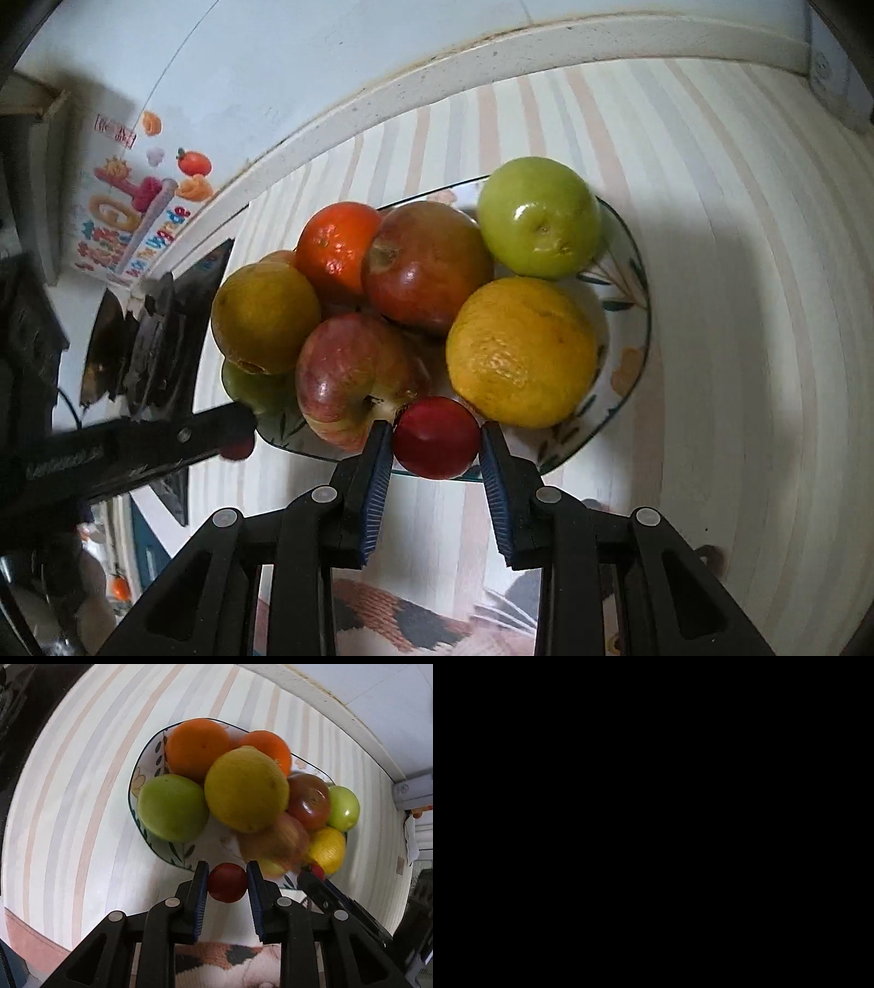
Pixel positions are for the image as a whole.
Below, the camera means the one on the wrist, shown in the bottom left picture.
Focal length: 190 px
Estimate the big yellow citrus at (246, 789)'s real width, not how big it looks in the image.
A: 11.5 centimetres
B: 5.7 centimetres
B

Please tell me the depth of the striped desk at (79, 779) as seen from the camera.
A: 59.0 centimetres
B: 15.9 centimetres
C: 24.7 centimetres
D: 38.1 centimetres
B

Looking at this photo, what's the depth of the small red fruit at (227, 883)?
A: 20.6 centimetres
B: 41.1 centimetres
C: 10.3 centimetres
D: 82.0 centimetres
C

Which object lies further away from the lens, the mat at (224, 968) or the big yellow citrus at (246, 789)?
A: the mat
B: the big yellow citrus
A

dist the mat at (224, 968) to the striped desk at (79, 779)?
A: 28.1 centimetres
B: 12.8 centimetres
A

